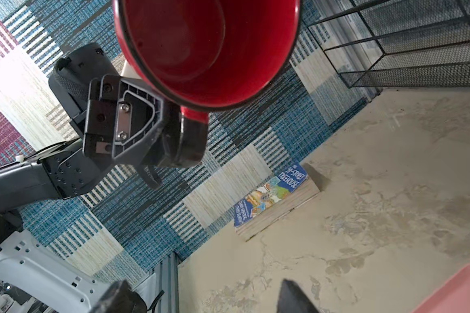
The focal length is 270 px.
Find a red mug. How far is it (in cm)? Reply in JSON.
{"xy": [222, 11], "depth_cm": 18.1}
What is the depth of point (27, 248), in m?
0.441
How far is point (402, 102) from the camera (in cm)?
63.2
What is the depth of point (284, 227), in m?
0.563
